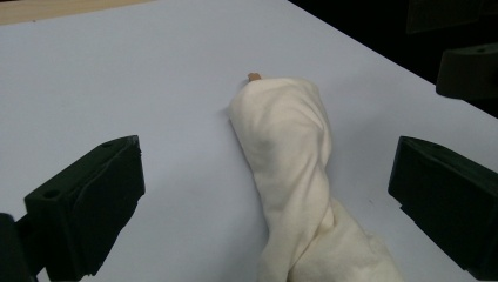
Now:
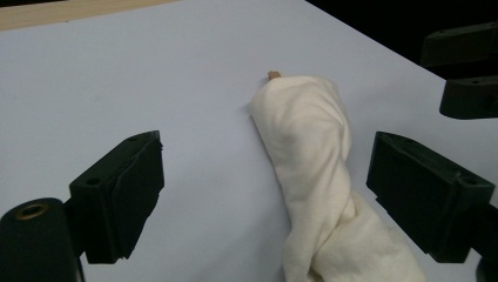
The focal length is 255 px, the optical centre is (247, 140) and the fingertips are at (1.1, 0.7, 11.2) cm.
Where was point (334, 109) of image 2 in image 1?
[313, 113]
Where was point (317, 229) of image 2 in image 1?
[293, 241]
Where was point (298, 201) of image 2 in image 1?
[276, 211]
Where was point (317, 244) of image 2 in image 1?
[294, 258]
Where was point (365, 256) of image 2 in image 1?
[344, 269]
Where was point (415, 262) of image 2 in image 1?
[395, 273]
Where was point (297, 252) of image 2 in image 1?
[272, 266]
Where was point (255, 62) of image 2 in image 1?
[235, 63]
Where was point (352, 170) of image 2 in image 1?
[332, 177]
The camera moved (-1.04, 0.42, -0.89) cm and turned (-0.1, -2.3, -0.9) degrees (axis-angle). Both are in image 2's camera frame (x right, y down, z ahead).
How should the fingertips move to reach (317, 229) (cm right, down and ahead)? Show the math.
In image 1: (293, 241)
Lens distortion: small
Corrected for the turn = (293, 241) rotated by (0.1, 2.3, 0.9) degrees = (302, 242)
Shift in x = 302 - 317 = -15 px
Pixels from centre = 302 - 247 = 55 px
Depth = (focal length · move right - pixels from centre · move ahead) / shift = (255 · (-1.04) - 55 · (-0.89)) / (-15) = (-265.2 - (-48.95)) / (-15) = -216.25 / (-15) = 14.4 cm
Right of the camera = (x - centre x) · depth / focal length = (317 - 247) · 14.4 / 255 = 4.0 cm
Down from the camera = (y - centre y) · depth / focal length = (229 - 140) · 14.4 / 255 = 5.0 cm
Offset = (right, down, depth) - fingertips = (4.0, 5.0, 14.4) - (1.1, 0.7, 11.2) = (2.9, 4.3, 3.2) cm
Is that point where the fingertips would close? no
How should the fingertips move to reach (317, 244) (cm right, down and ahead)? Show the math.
In image 1: (294, 258)
Lens distortion: small
Corrected for the turn = (294, 258) rotated by (0.1, 2.3, 0.9) degrees = (303, 259)
Shift in y = 259 - 244 = 15 px
Pixels from centre = 259 - 140 = 119 px
Depth = (focal length · move down - pixels from centre · move ahead) / shift = (255 · 0.42 - 119 · (-0.89)) / 15 = (107.1 - (-105.91)) / 15 = 213.01 / 15 = 14.2 cm
Right of the camera = (x - centre x) · depth / focal length = (317 - 247) · 14.2 / 255 = 3.9 cm
Down from the camera = (y - centre y) · depth / focal length = (244 - 140) · 14.2 / 255 = 5.8 cm
Offset = (right, down, depth) - fingertips = (3.9, 5.8, 14.2) - (1.1, 0.7, 11.2) = (2.8, 5.1, 3.0) cm
Is that point where the fingertips would close? no
